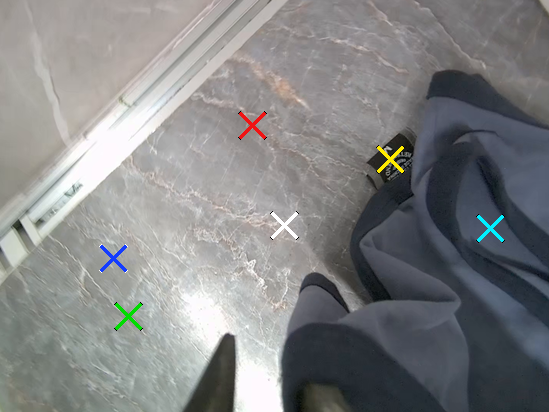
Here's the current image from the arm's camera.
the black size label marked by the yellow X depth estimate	18.2 cm.
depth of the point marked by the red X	19.4 cm.
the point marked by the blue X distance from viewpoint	19.8 cm.
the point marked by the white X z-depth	18.6 cm.
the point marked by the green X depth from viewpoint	19.3 cm.
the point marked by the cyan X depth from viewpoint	15.7 cm.
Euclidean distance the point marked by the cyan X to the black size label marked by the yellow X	6.7 cm.
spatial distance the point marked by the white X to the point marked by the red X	7.3 cm.
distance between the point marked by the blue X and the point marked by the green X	4.4 cm.
